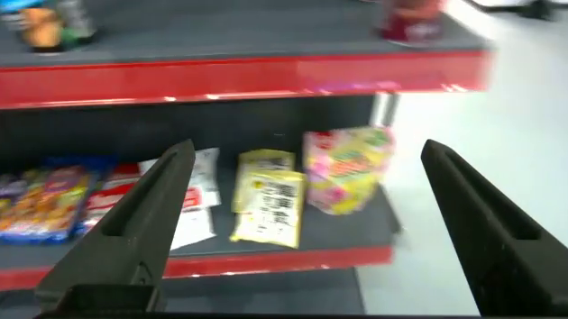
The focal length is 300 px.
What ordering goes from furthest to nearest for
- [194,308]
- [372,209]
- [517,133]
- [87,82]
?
[517,133], [194,308], [372,209], [87,82]

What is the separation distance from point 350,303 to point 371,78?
83.8 cm

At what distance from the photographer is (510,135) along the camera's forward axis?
164.2 centimetres

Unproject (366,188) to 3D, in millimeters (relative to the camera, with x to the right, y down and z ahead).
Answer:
(181, 65, 648)

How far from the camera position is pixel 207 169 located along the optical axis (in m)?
0.716

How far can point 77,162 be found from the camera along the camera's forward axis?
0.749 m

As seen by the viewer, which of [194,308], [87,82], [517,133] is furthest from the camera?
[517,133]

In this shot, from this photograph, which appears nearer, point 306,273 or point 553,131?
point 306,273

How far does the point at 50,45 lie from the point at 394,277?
44.95 inches

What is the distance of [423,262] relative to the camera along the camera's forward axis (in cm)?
111.9

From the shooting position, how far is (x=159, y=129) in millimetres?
748

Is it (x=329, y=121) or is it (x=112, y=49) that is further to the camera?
(x=329, y=121)

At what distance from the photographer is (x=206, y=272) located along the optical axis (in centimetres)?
61.5

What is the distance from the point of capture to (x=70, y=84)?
0.975ft

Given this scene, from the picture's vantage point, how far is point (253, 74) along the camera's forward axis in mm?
300

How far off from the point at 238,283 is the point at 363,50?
0.874 meters

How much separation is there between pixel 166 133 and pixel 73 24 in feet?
1.531

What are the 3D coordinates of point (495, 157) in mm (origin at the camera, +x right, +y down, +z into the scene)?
(1099, -11, 1538)

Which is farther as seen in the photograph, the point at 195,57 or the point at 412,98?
the point at 412,98

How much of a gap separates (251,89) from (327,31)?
119mm

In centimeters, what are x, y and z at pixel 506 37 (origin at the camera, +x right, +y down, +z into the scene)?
(174.1, -95.6, 232.9)

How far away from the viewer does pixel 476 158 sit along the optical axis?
5.009ft

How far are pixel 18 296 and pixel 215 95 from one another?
3.761ft
